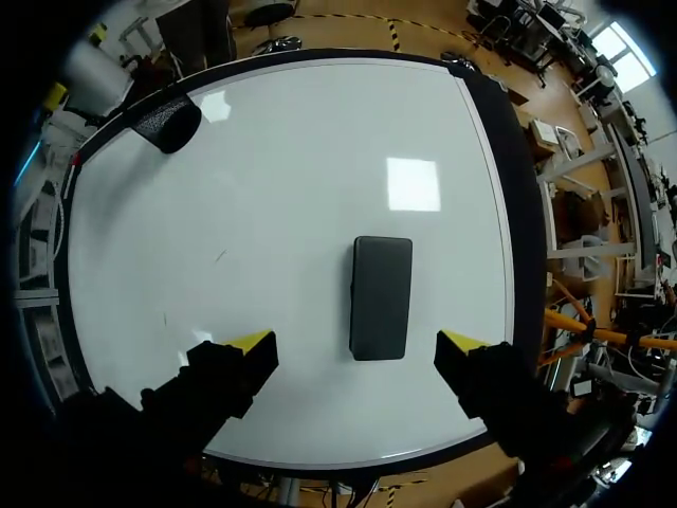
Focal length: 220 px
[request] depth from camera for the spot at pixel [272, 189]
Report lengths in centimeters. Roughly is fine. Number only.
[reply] 22
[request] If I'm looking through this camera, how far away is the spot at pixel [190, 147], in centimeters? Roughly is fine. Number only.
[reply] 21
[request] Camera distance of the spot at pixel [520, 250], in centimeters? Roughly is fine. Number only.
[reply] 24
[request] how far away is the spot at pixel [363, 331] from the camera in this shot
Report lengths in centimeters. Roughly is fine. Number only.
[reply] 18
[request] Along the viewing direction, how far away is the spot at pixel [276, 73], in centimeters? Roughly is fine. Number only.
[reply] 22
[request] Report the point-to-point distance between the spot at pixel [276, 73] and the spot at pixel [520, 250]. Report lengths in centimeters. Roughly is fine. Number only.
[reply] 42
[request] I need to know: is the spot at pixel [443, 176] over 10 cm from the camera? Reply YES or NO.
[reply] YES
